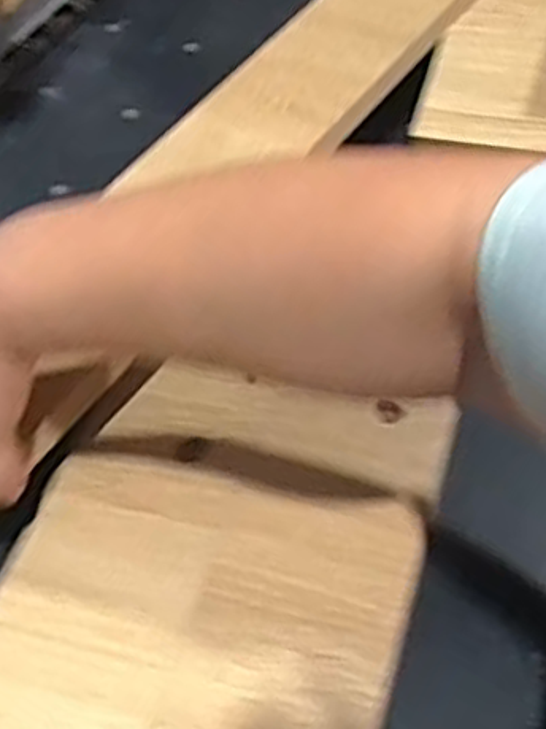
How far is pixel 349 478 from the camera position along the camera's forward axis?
0.486m

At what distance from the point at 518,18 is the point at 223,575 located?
0.401m

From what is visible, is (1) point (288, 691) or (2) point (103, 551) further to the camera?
(2) point (103, 551)

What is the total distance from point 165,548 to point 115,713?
73mm

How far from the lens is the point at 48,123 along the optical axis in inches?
27.33

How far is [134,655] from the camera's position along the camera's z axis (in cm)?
44.8

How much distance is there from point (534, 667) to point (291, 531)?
4.79 inches

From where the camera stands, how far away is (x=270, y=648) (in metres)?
0.442

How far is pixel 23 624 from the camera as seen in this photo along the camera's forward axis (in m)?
0.463

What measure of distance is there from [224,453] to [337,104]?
216 mm

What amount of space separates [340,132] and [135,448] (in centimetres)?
20.3

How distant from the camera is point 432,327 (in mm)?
333

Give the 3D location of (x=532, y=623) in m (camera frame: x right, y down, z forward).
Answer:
(0.116, 0.114, 0.449)

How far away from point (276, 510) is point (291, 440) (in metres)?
0.038

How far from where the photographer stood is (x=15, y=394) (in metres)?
0.419

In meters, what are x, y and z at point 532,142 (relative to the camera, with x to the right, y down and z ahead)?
(0.150, -0.128, 0.552)

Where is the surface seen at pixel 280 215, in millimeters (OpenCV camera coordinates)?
(2, -51, 333)

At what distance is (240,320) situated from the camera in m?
0.353

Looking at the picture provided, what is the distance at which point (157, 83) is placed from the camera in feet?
2.345
